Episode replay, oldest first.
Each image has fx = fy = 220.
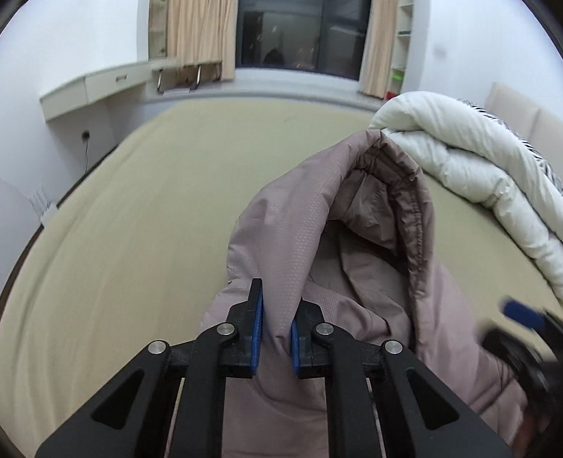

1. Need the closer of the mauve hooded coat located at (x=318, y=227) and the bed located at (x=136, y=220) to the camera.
mauve hooded coat
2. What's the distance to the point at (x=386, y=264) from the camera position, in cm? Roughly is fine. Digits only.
21
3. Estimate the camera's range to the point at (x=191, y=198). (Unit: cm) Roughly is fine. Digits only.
37
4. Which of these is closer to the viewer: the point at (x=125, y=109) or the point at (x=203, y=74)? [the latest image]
point at (x=125, y=109)
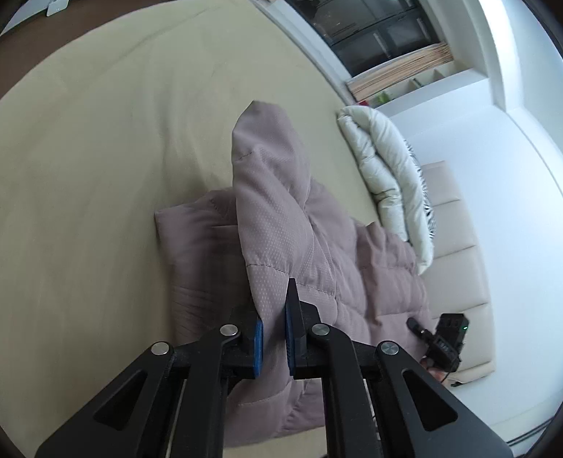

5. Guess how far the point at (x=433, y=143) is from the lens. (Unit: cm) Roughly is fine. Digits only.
189
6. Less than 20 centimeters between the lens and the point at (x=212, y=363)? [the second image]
Yep.
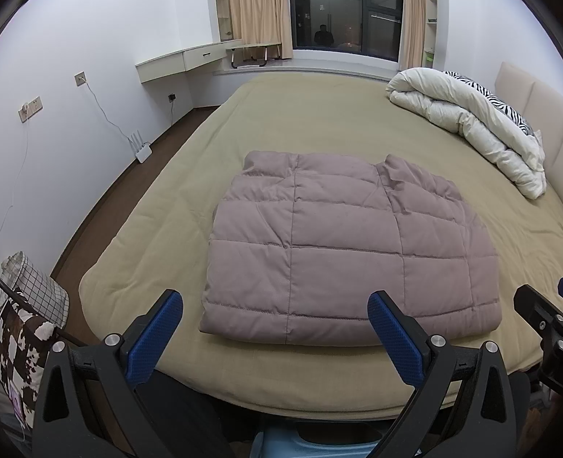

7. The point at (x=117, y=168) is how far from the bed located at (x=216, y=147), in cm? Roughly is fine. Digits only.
130
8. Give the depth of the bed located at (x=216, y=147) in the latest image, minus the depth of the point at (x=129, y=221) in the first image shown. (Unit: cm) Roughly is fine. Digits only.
25
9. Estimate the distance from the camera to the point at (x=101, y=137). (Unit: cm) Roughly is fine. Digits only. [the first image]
127
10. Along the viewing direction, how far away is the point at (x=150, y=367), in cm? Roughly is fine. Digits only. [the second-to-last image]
5
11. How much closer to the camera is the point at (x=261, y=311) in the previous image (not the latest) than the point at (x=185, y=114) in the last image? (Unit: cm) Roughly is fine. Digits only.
193
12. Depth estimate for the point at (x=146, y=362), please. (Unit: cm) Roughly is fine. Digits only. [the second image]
6
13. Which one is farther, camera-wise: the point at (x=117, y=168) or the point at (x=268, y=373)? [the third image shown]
point at (x=117, y=168)
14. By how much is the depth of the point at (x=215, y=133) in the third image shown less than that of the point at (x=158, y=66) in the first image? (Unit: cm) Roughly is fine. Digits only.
61
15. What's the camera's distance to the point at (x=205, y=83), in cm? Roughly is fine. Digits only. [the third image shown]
189
